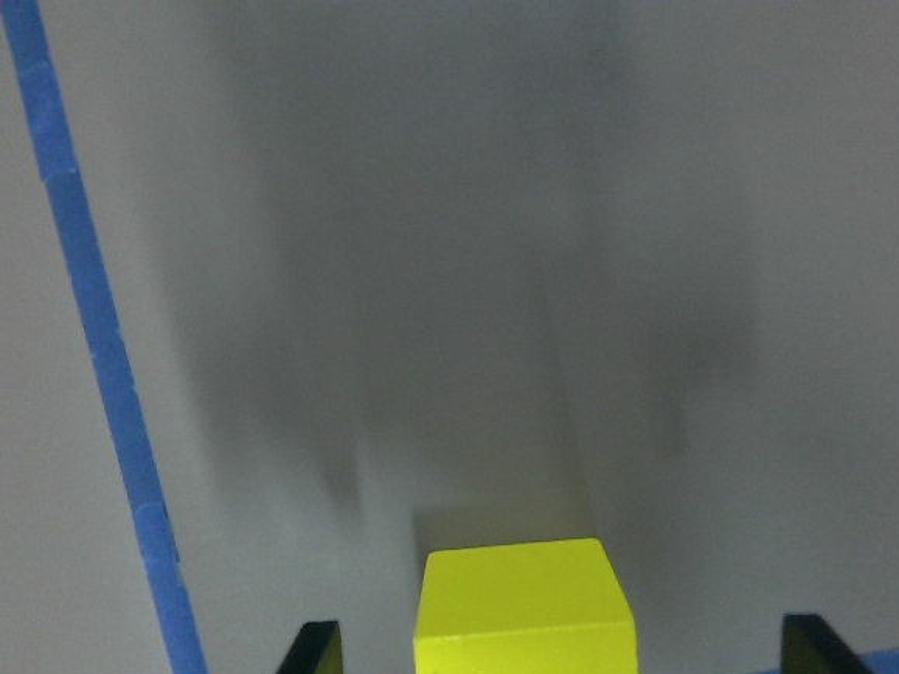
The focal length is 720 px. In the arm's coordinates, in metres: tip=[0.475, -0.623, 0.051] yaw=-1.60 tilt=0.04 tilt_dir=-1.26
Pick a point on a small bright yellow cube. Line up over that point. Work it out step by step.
Small bright yellow cube: at (530, 646)
Going straight down, the gripper lands at: (556, 633)
Gap right in the image ≈ -0.006 m
Gap up in the image ≈ -0.002 m
Image right, in the arm's axes = (cos(yaw), sin(yaw)) = (cos(-1.60), sin(-1.60)) = (-0.029, -1.000)
Image up, in the arm's axes = (-sin(yaw), cos(yaw)) = (1.000, -0.029)
Move = gap right * image right + gap up * image up = -0.006 * (-0.029, -1.000) + (-0.002) * (1.000, -0.029) = (-0.002, 0.006) m
Target = tip + move = (0.475, -0.623) + (-0.002, 0.006) = (0.473, -0.617) m
Length of the move = sqrt((-0.002)^2 + 0.006^2) = 0.006 m
Lined up to begin with (within 0.02 m)? 0.006 < 0.02, so yes
